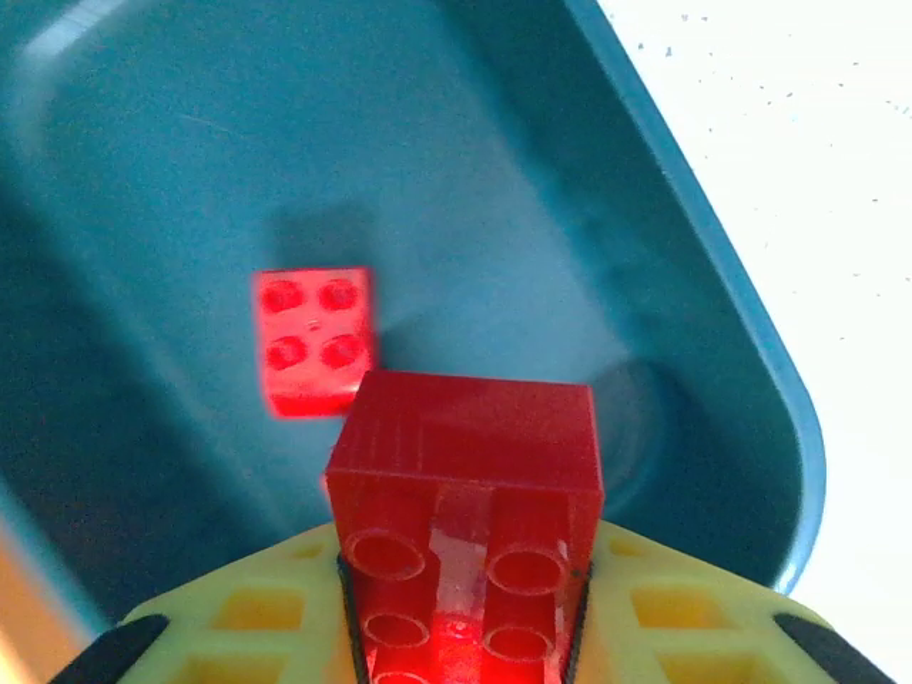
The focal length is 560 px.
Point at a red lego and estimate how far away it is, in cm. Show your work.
Location: (465, 478)
Opposite edges: (338, 527), (596, 527)
Span in the image = 596 - 338 = 258 px
True span ~ 2.9 cm
Depth = focal length * true span / span in the image = 560 * 2.9 / 258 = 6.3 cm
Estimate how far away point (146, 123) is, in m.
0.170
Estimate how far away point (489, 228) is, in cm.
17.3
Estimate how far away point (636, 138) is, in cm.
11.3
